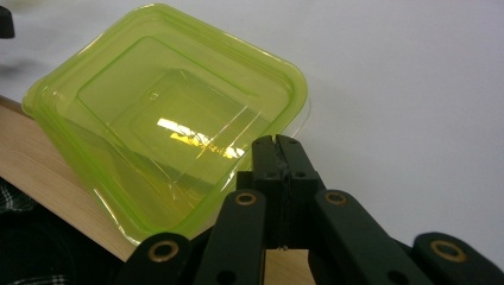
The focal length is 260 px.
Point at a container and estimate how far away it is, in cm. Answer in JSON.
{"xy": [167, 113], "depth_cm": 20.1}
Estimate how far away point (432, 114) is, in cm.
16.4
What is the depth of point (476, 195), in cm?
13.9
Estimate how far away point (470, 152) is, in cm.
15.0
